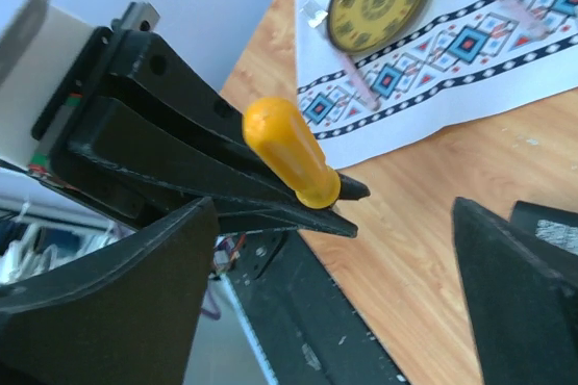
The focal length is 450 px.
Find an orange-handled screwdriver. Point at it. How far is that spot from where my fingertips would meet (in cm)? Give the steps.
Where the fingertips would meet: pixel (315, 207), depth ≈ 14.9 cm
Orange-handled screwdriver: pixel (278, 135), depth ≈ 12.5 cm
Ahead = object depth - fingertip depth = 12.5 - 14.9 = -2.4 cm
Right of the fingertips ≈ -1.0 cm
Down from the fingertips ≈ -2.3 cm
Straight-line distance = √(ahead² + right² + down²) = √((-2.4)² + (-1.0)² + (-2.3)²) = 3.5 cm
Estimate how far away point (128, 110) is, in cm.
15.5
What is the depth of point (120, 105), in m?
0.152
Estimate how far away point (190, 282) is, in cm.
12.3
